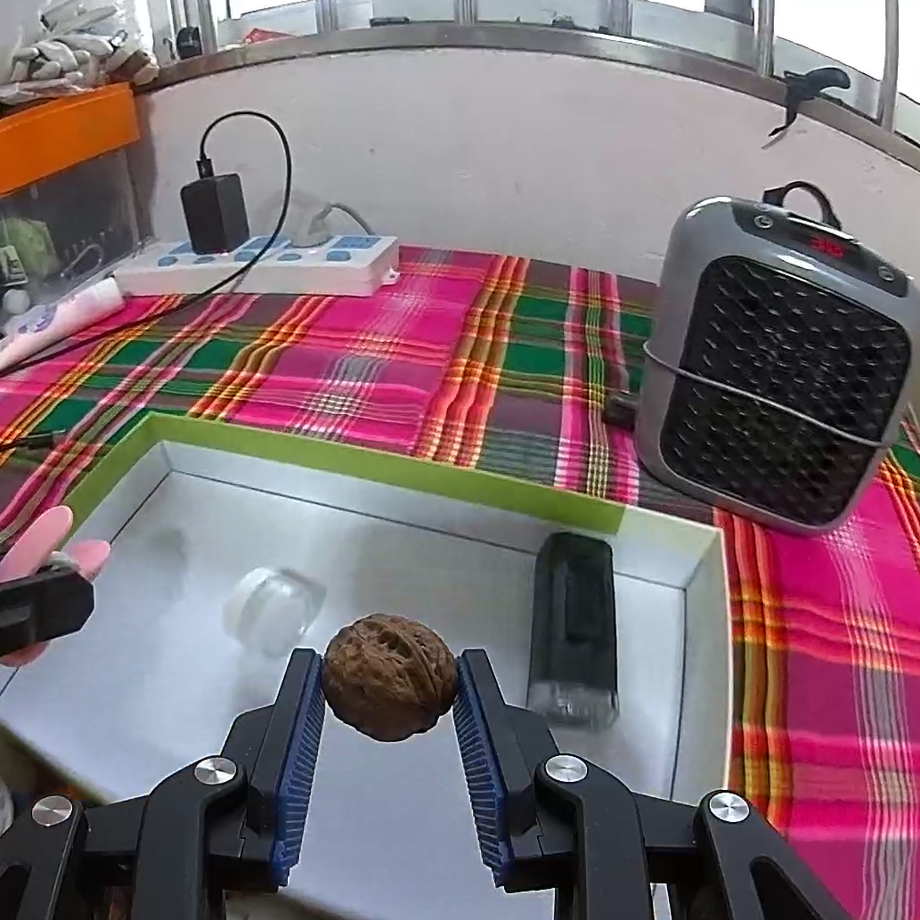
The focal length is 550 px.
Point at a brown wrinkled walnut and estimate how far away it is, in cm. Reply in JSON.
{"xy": [388, 676], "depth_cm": 10.6}
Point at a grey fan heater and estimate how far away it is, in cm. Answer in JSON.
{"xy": [779, 354], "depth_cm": 15.5}
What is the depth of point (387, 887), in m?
0.129
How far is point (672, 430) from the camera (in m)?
0.199
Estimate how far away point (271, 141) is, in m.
0.465
